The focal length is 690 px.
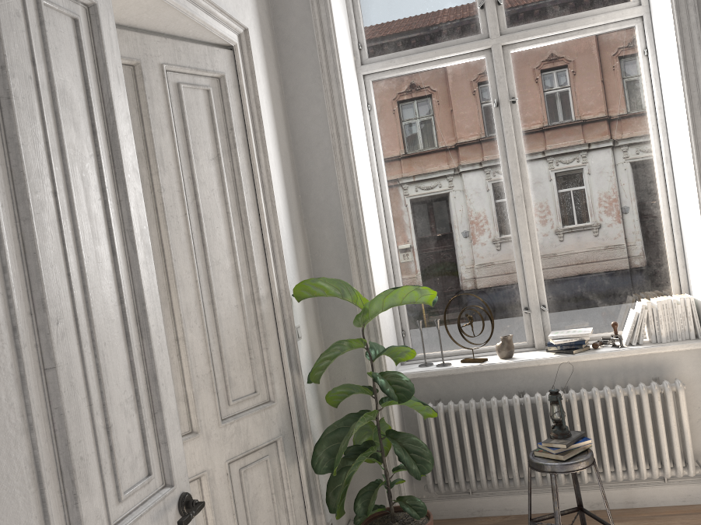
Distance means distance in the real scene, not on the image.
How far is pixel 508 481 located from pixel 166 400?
8.03 feet

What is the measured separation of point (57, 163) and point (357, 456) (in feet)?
7.32

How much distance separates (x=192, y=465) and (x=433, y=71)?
2.81 m

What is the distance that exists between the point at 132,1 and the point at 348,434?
212 cm

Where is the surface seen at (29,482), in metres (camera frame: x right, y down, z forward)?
(-0.78, 0.53, 1.67)

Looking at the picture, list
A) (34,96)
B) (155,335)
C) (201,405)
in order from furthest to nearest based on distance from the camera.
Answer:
(201,405) → (155,335) → (34,96)

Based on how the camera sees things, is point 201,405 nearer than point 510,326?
Yes

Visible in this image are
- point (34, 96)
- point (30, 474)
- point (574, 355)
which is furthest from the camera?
point (574, 355)

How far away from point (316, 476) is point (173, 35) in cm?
224

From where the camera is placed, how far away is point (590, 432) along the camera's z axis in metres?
3.89

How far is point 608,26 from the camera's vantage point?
413 cm

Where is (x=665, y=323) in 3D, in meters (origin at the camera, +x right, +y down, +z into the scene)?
(1.80, 0.35, 3.94)

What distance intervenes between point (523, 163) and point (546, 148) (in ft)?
0.54

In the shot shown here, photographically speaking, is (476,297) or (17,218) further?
(476,297)

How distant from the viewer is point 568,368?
4.08 metres

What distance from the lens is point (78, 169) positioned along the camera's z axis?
6.74ft

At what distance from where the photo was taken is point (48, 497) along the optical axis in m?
1.71

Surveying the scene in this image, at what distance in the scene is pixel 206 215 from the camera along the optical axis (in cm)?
316

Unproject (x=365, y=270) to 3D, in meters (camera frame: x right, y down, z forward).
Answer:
(0.09, 0.05, 4.03)

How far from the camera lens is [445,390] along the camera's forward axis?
13.9ft

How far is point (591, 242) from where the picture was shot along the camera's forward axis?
4235 mm

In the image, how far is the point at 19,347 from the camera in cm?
169

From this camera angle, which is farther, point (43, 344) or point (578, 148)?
point (578, 148)
